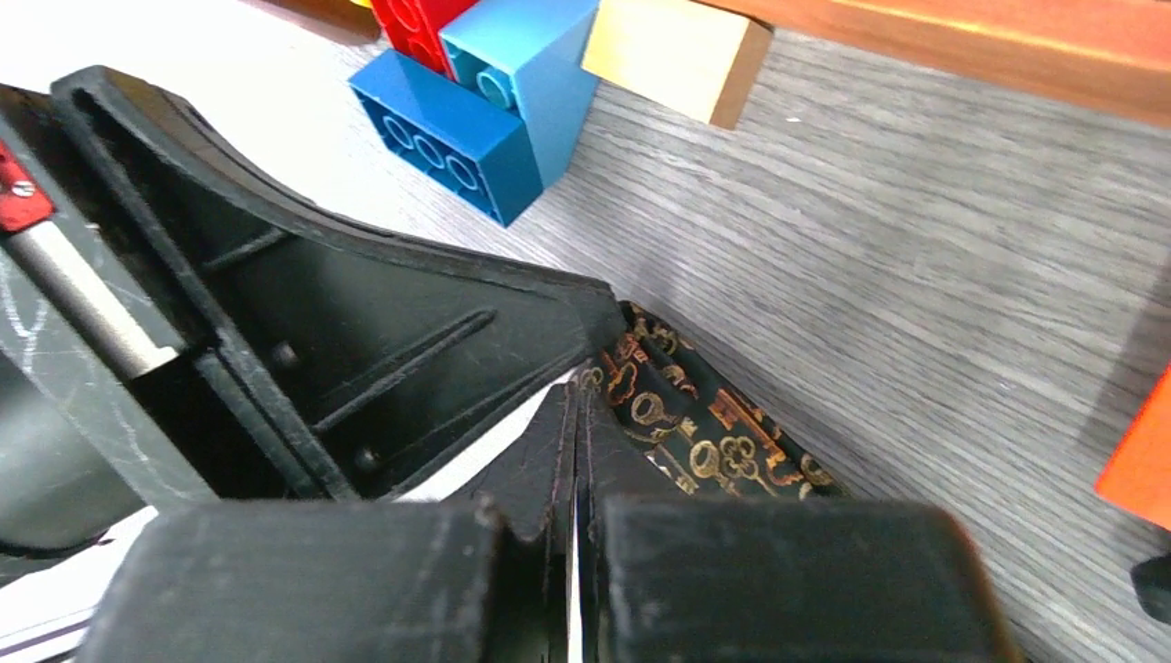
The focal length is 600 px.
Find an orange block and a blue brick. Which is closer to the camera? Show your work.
Orange block: pixel (1135, 475), depth ≈ 9.6 cm
Blue brick: pixel (461, 138), depth ≈ 17.2 cm
Comparison: 9.6 < 17.2
Closer to the camera: orange block
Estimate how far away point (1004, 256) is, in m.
0.116
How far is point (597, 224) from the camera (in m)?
0.194
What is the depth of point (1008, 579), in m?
0.122
